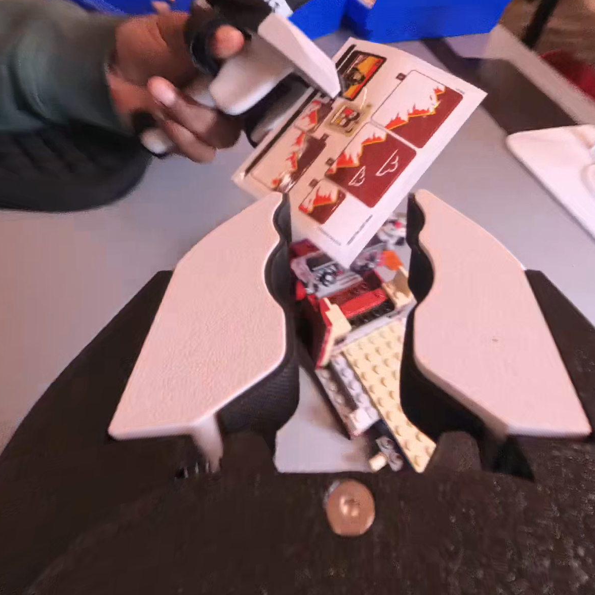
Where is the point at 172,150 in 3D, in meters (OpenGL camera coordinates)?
(-0.083, 0.104, -0.278)

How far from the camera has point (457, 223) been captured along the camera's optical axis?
102 mm

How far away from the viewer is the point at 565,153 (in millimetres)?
399

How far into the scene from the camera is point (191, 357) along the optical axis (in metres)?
0.079

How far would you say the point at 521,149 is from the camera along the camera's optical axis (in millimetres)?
397

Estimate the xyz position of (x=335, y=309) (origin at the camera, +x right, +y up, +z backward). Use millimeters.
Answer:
(22, -3, -222)

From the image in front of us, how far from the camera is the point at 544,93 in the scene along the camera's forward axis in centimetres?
48.2

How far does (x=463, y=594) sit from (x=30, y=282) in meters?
0.291

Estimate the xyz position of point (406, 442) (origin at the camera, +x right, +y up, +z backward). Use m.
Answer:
(0.058, -0.070, -0.220)

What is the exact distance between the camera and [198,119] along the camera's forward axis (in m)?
0.243

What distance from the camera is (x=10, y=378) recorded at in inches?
9.69

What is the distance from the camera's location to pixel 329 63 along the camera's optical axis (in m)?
0.182

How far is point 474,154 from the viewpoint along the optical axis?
1.279 feet

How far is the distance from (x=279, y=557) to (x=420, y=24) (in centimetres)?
63.8
